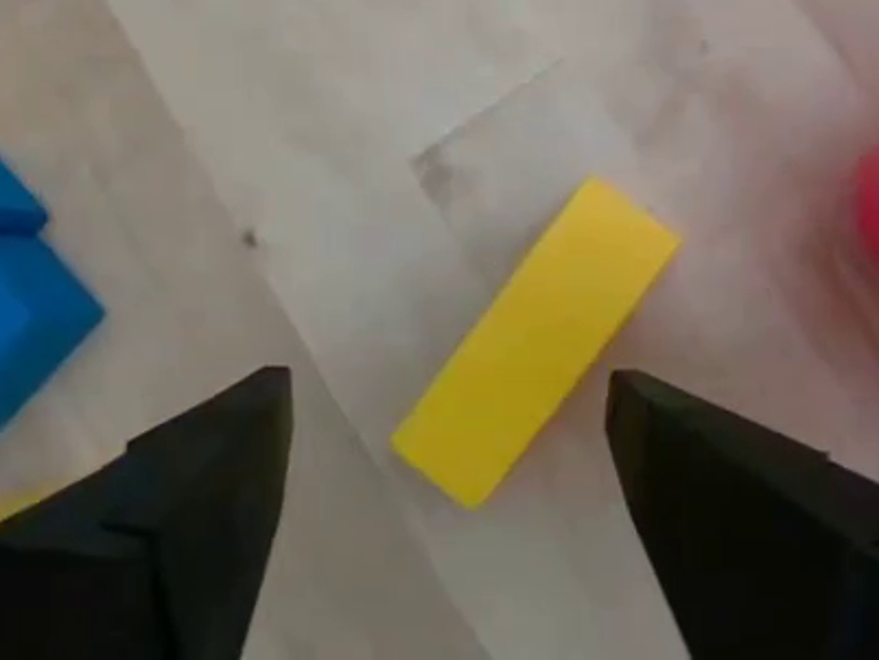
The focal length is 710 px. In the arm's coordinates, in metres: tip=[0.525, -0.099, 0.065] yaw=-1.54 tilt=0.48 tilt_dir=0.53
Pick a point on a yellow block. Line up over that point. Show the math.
Yellow block: pixel (591, 267)
Spot straight below the gripper: (492, 367)
Error right in the picture ~ 0.021 m
Error up in the picture ~ 0.021 m
Picture right, in the arm's axes = (cos(yaw), sin(yaw)) = (cos(-1.54), sin(-1.54)) = (0.031, -1.000)
Picture up, in the arm's axes = (-sin(yaw), cos(yaw)) = (1.000, 0.031)
Move = error right * picture right + error up * picture up = 0.021 * (0.031, -1.000) + 0.021 * (1.000, 0.031) = (0.022, -0.020) m
New position = tip + move = (0.525, -0.099) + (0.022, -0.020) = (0.547, -0.119) m
Distance to move = sqrt(0.022**2 + (-0.020)**2) = 0.030 m
Already lined up (within 0.02 m)? 0.030 >= 0.02, so no
